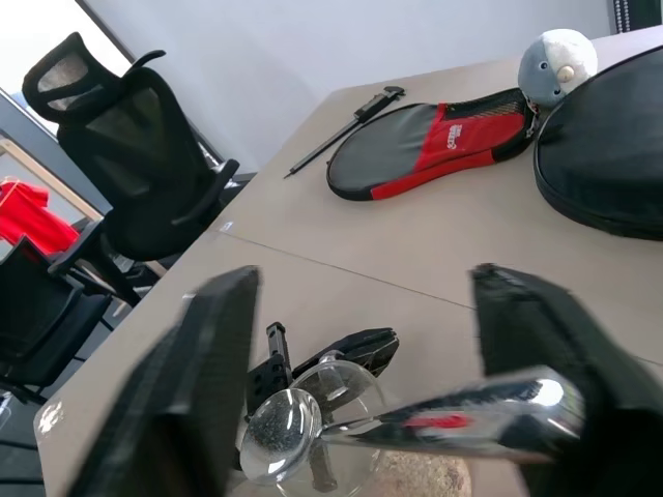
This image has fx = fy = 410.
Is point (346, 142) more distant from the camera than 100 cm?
No.
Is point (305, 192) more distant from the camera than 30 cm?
Yes.
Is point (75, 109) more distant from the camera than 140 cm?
No.
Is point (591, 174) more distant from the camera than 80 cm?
No.
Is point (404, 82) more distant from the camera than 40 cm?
Yes.
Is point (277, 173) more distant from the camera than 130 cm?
No.
